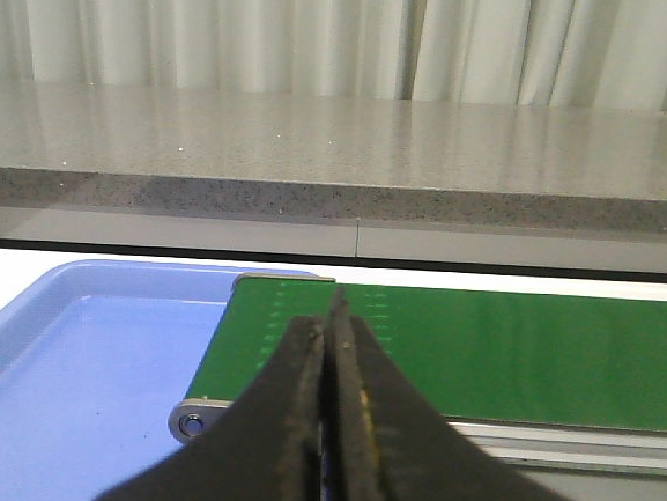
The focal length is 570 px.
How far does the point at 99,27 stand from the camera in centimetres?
108.5

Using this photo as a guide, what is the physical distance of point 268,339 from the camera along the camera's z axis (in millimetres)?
373

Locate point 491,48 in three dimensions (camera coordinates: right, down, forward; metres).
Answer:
(0.313, -0.401, 1.113)

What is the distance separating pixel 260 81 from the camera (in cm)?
114.4

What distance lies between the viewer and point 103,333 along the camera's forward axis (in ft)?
1.597

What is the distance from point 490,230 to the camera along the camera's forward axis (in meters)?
0.616

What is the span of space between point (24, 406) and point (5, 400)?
16 mm

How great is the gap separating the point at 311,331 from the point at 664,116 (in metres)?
1.193

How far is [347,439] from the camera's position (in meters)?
0.079

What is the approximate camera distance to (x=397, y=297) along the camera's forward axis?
430 mm

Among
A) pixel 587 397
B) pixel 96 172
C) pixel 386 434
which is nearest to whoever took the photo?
pixel 386 434

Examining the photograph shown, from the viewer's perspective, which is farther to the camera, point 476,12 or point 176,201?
point 476,12

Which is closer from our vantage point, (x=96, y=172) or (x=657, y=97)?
(x=96, y=172)

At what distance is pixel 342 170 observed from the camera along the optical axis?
649mm

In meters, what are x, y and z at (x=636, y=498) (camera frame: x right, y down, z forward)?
(0.175, 0.143, 0.340)

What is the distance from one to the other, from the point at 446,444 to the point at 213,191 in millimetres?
560

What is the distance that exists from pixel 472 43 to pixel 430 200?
0.653 meters
